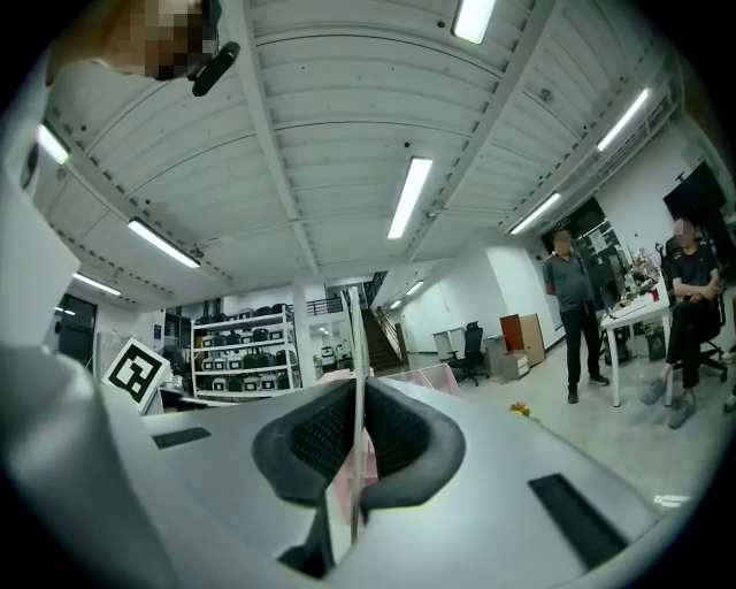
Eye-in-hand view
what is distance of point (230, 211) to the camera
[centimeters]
About 169.5 centimeters.

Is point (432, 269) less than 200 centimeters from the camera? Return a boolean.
False

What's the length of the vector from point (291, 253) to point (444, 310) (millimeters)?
About 3874 millimeters.

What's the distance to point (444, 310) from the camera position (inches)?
About 171.5 inches.

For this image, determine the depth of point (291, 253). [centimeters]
About 290.2 centimeters.

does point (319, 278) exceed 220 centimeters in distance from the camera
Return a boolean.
True

